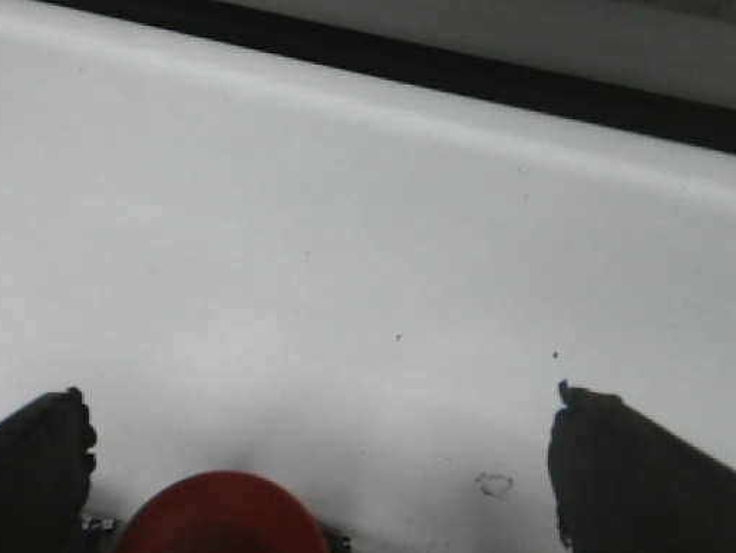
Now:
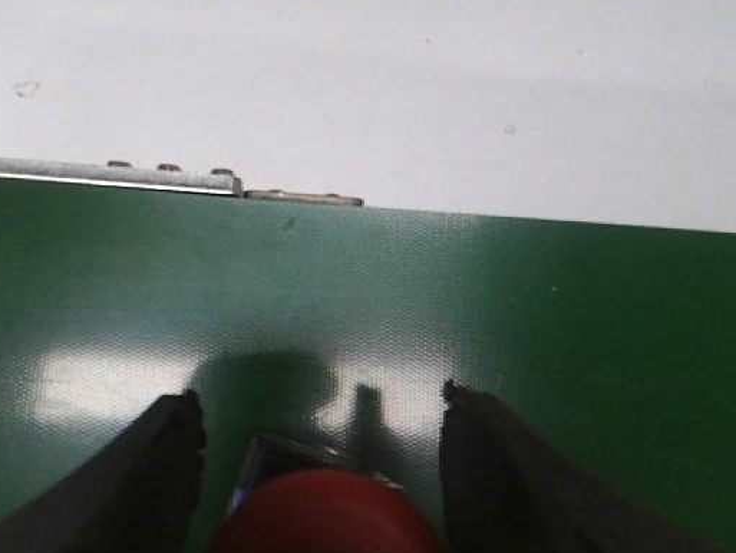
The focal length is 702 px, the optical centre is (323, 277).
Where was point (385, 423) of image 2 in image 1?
out of view
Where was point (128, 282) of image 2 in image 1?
out of view
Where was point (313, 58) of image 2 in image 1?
out of view
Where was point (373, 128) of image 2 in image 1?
out of view
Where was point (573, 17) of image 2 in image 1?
out of view
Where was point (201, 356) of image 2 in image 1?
out of view
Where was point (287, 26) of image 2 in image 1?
out of view
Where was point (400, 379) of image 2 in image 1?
out of view
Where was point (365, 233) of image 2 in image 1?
out of view
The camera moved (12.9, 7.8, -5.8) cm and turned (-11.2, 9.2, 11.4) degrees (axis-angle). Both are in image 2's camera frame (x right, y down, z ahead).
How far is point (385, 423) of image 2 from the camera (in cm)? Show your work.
Match in image 1: out of view, so can't triangulate
Depth by eye ≈ 18.1 cm
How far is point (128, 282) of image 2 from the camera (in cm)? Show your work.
Match in image 1: out of view, so can't triangulate
Depth by eye ≈ 18.3 cm
